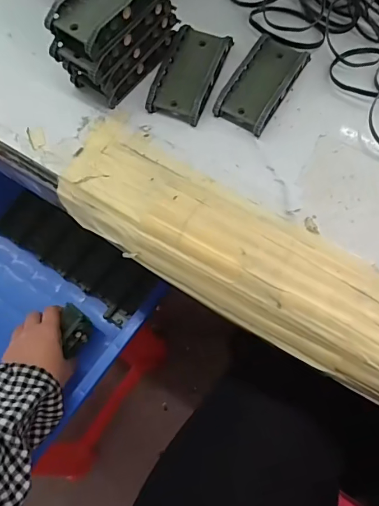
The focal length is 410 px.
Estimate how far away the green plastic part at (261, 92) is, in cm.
33.6
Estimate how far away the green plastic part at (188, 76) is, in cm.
33.9
